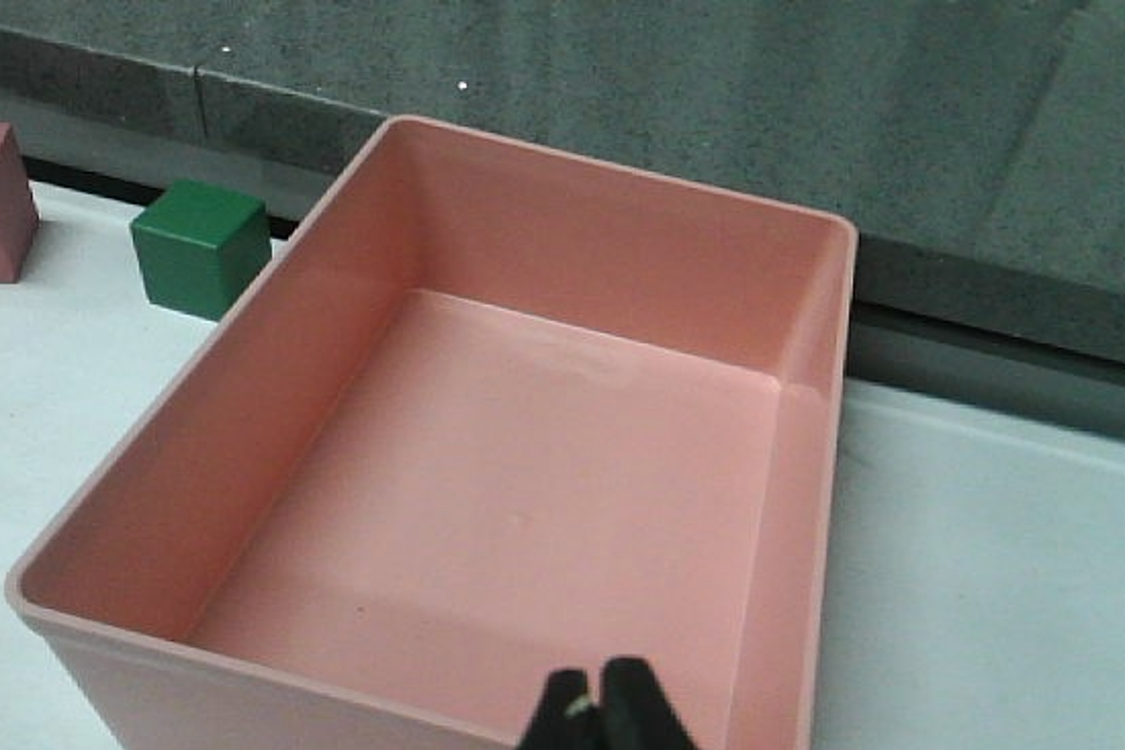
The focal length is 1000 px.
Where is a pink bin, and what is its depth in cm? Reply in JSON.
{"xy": [502, 438], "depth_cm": 48.8}
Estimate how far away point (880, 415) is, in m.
0.540
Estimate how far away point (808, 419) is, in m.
0.438
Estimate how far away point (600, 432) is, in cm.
50.0
